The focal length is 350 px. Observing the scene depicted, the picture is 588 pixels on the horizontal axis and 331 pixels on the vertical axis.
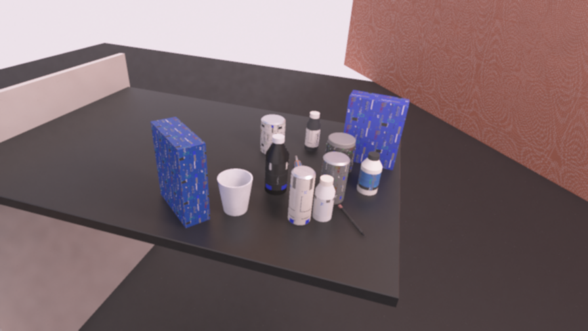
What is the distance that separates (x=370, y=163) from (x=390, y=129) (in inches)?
6.44

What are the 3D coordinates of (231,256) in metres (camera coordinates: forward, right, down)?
(0.728, -0.129, 0.187)

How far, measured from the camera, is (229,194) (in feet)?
2.603

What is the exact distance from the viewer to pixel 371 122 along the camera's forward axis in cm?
102.4

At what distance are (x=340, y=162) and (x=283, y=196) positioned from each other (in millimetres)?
179

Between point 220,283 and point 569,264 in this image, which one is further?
point 569,264

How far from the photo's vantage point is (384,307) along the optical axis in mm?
1746

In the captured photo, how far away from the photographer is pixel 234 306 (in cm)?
168.8

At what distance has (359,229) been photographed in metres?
0.813

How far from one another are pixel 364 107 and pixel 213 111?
0.629 meters

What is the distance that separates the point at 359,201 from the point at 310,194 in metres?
0.196

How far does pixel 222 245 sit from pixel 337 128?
71.8cm

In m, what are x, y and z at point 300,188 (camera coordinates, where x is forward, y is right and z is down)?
(0.764, 0.015, 0.049)

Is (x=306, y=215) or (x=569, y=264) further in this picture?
(x=569, y=264)

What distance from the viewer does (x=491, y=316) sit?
5.722ft

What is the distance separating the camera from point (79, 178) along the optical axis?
922 mm

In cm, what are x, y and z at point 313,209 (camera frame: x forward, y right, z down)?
(84.4, 4.6, 10.6)

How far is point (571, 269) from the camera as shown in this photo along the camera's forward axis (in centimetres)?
206.6

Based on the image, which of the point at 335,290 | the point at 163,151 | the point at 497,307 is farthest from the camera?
the point at 497,307

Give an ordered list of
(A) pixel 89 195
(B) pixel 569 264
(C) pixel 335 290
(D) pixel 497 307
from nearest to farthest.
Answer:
(C) pixel 335 290, (A) pixel 89 195, (D) pixel 497 307, (B) pixel 569 264

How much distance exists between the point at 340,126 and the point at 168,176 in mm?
729

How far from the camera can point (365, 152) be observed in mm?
1073

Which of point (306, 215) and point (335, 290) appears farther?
point (306, 215)
